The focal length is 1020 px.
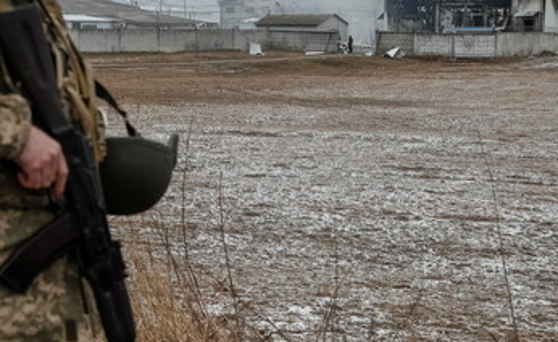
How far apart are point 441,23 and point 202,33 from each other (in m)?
17.9

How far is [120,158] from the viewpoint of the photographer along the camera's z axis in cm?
254

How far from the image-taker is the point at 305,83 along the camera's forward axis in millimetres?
29368

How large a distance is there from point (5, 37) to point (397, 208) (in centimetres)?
756

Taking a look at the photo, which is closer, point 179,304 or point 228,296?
point 179,304

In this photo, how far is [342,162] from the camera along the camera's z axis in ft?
41.4

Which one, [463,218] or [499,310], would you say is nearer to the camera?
[499,310]

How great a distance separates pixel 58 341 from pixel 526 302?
4.55m

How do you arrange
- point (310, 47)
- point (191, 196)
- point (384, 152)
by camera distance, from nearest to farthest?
point (191, 196) < point (384, 152) < point (310, 47)

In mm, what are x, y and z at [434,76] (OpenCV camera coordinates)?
(4917, -2982, 32355)

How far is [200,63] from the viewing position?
125 ft

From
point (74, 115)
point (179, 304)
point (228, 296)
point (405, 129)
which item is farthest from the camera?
point (405, 129)

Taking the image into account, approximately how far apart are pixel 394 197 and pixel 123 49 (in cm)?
4028

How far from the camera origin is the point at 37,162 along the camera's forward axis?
84.0 inches

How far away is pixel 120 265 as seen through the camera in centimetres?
235

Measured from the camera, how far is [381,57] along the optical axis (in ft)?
138

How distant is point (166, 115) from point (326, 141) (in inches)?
173

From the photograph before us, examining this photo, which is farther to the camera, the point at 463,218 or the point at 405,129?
the point at 405,129

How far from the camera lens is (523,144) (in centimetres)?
1472

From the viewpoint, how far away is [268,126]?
55.7 ft

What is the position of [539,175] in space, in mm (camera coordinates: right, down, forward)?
(2971, 45, 11728)

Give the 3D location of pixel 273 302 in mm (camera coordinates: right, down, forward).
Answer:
(-33, 760, 5952)

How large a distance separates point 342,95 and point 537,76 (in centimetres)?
1067
